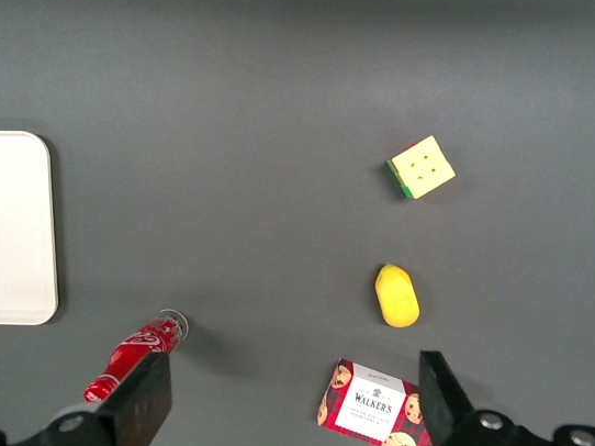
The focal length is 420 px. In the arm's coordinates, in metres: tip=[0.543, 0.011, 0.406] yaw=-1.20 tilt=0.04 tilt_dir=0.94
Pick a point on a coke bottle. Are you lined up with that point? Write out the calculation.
Coke bottle: at (161, 334)
Going straight down, the gripper lands at: (318, 223)
Offset right in the picture ≈ -0.195 m
Offset up in the picture ≈ -0.126 m
Picture right, in the arm's axes = (cos(yaw), sin(yaw)) = (cos(-1.20), sin(-1.20)) = (0.362, -0.932)
Picture up, in the arm's axes = (-sin(yaw), cos(yaw)) = (0.932, 0.362)
Move = offset right · picture right + offset up · picture up = -0.195 · (0.362, -0.932) + (-0.126) · (0.932, 0.362) = (-0.188, 0.136) m
New position = tip + move = (0.543, 0.011) + (-0.188, 0.136) = (0.355, 0.147) m
Distance to move = √((-0.188)² + 0.136²) = 0.232 m
Lined up (within 0.02 m)? 0.232 ≥ 0.02, so no
